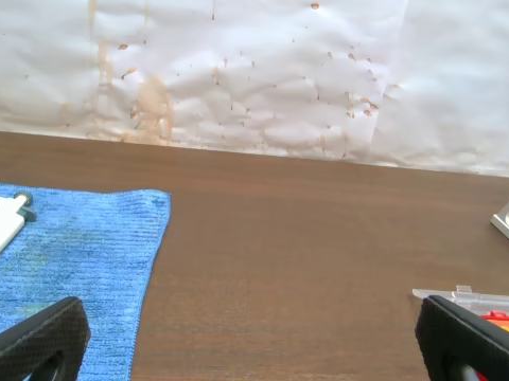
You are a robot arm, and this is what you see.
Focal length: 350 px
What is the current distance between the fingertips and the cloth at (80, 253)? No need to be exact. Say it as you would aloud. Thirty centimetres.
